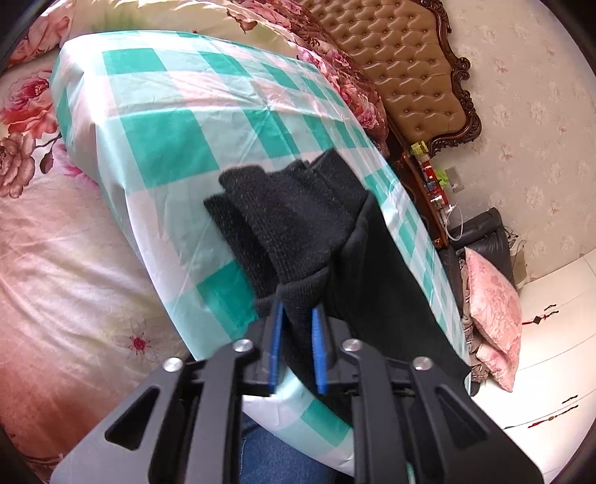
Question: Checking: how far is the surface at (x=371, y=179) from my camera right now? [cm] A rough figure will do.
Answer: I'd estimate 37 cm.

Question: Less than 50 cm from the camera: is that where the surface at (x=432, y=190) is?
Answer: no

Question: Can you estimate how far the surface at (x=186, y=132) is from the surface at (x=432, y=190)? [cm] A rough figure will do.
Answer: 126 cm

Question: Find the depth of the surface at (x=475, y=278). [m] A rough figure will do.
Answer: The camera is 0.82 m from the surface at (x=475, y=278).

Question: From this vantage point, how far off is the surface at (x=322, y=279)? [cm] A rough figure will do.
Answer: That's 11 cm.

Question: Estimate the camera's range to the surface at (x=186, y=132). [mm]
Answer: It's about 114 mm away.

